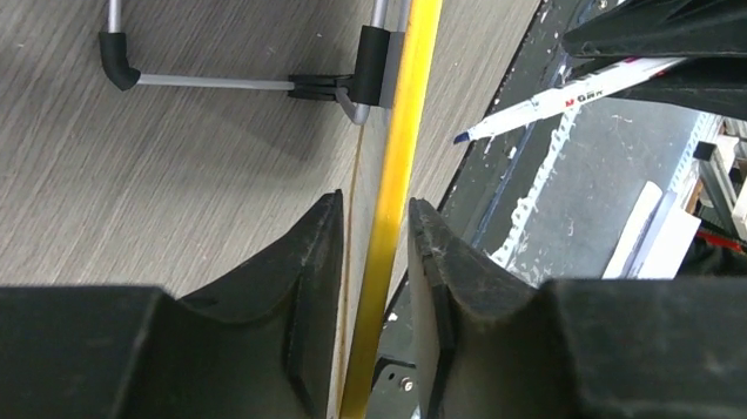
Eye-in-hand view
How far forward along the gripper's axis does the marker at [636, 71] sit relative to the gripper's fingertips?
Roughly 0.062 m

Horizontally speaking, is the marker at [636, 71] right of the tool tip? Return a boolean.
True

